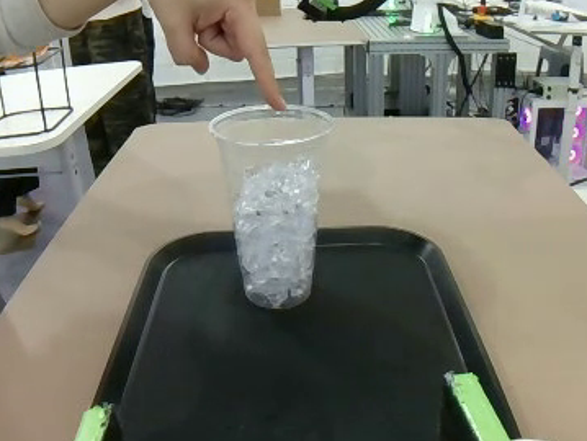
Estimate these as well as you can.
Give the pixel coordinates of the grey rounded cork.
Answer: not found
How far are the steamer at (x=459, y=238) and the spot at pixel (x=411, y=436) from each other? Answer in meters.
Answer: steamer not found
